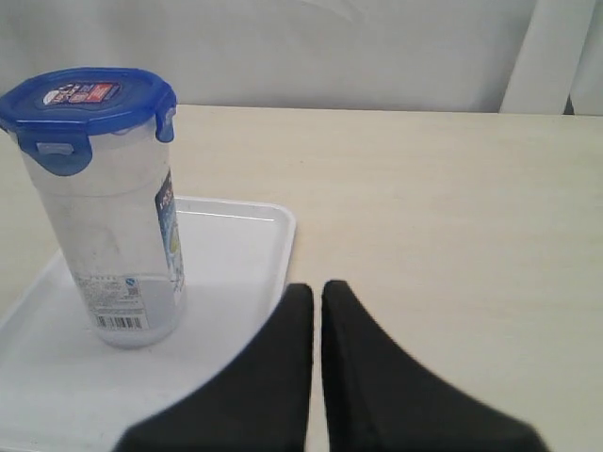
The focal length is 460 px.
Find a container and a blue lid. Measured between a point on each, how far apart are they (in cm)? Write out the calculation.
Container: at (90, 129), depth ≈ 22.7 cm
Blue lid: at (61, 107), depth ≈ 23.8 cm
Offset in the image plane ≈ 2.3 cm
Depth offset = 23.8 - 22.7 = 1.1 cm
Distance = √(offset in the image plane² + depth offset²) = √(2.3² + 1.1²) = 2.5 cm
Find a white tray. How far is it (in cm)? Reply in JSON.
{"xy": [72, 390], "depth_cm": 31.4}
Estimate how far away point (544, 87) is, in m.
0.66
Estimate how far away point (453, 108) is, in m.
0.70
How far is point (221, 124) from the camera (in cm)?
66.5
